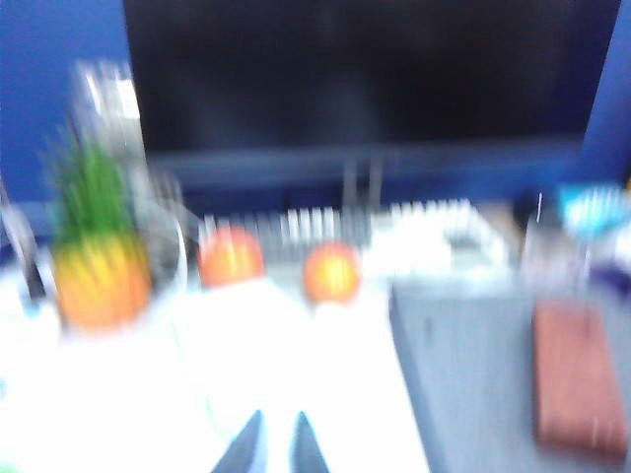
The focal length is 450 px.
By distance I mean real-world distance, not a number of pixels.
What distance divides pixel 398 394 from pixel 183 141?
367 mm

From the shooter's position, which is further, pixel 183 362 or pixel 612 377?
pixel 183 362

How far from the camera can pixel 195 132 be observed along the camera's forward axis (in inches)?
20.64

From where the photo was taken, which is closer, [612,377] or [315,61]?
[612,377]

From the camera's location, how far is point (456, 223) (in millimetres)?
705

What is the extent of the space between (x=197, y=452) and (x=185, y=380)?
89 millimetres

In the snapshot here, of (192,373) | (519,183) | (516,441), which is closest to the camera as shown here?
(516,441)

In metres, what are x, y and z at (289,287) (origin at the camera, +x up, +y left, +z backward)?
(-0.066, 0.046, -0.596)

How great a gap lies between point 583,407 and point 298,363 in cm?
23.3

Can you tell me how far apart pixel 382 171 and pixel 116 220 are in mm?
398

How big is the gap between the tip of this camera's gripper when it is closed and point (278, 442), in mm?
312

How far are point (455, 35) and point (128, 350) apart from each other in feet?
1.72

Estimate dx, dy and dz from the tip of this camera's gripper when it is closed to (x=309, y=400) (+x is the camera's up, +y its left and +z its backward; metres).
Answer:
(-0.100, 0.003, -0.285)

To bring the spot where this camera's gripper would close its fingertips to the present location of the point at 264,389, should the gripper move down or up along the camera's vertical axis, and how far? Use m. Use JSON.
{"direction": "down", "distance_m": 0.091}

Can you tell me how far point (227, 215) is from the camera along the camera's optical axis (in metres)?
0.73

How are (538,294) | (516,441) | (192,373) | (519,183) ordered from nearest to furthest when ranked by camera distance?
(516,441) → (192,373) → (538,294) → (519,183)

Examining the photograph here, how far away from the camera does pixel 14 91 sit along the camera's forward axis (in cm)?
58.8

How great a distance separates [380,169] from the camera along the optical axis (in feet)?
2.33

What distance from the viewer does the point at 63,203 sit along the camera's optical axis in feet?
1.52

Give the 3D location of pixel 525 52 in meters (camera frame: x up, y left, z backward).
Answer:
(0.236, -0.257, -0.574)

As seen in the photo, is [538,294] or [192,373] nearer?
[192,373]

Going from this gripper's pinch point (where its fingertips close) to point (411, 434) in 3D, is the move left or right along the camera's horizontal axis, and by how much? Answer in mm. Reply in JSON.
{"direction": "right", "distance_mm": 85}

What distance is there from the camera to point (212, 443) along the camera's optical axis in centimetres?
37.8

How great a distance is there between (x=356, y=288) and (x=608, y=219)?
45.1 cm

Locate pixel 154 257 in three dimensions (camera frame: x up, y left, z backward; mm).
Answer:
(-26, 216, -573)

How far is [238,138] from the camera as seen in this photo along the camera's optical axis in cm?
53.8

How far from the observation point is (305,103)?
1.765 ft
